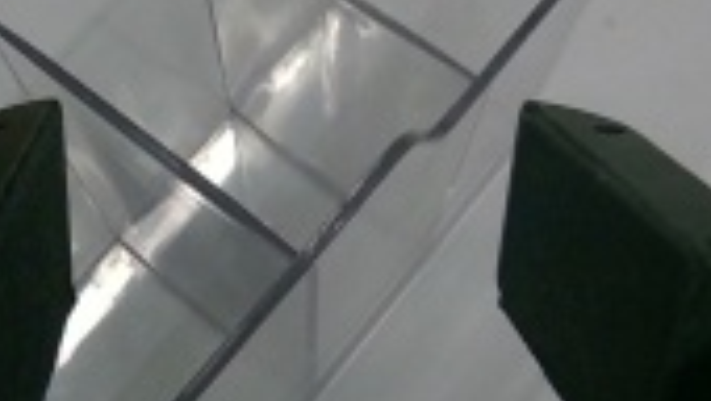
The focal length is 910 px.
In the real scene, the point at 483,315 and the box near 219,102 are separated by 8.1 centimeters, point to point.
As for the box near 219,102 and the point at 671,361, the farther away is the box near 219,102.
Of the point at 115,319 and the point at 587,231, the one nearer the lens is the point at 587,231.
